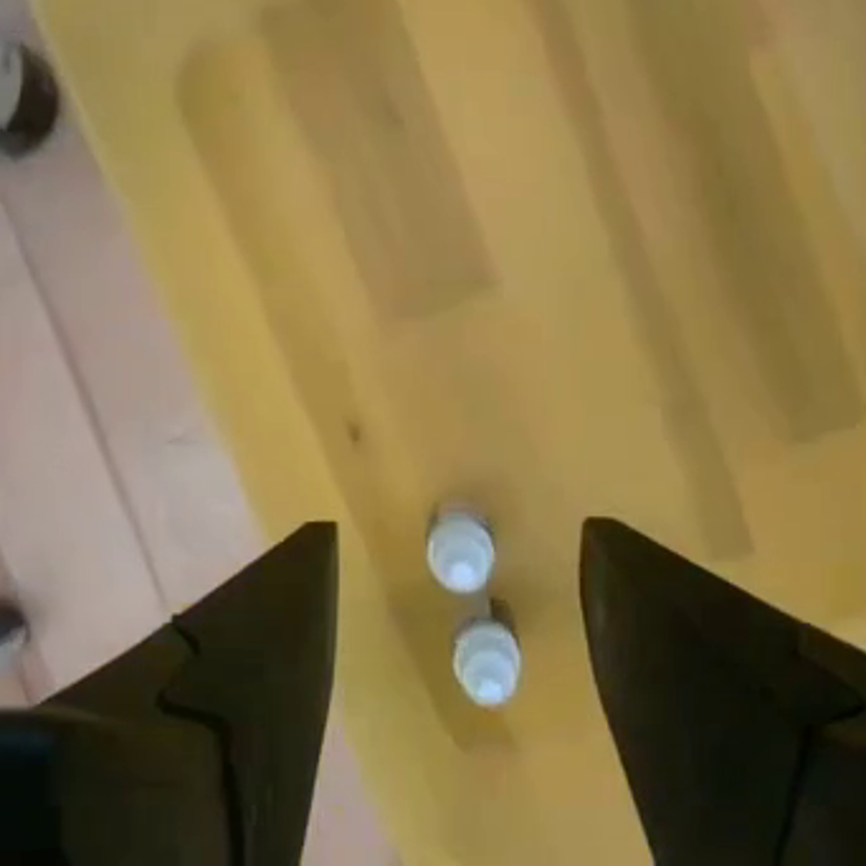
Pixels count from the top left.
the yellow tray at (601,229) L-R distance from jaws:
5 cm right.
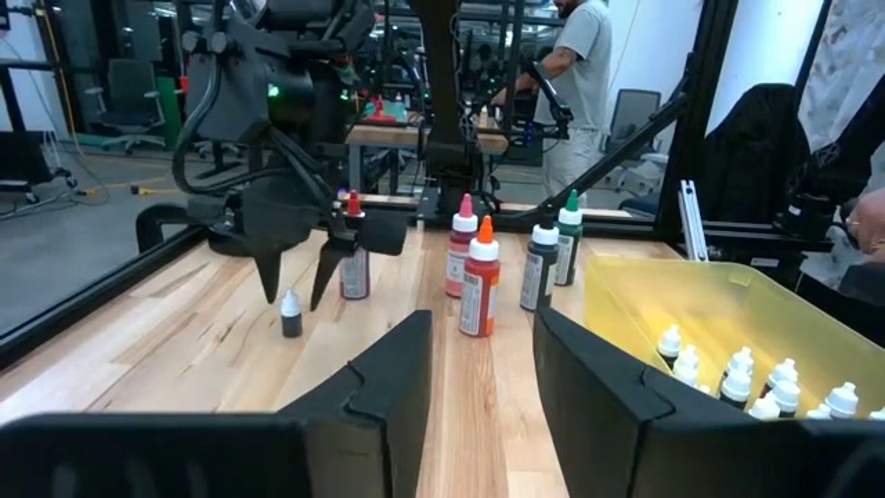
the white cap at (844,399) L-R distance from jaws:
25 cm right.
